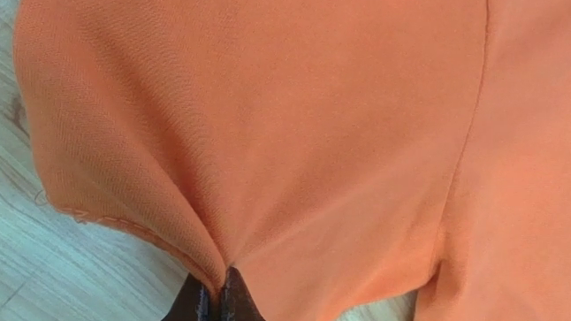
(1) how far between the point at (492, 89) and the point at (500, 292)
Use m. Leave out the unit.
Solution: 0.091
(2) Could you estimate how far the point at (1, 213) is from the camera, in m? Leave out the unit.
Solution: 0.149
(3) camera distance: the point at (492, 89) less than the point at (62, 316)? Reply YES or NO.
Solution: NO
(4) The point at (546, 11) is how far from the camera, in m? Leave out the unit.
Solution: 0.199
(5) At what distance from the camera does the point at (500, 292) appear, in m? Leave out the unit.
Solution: 0.245
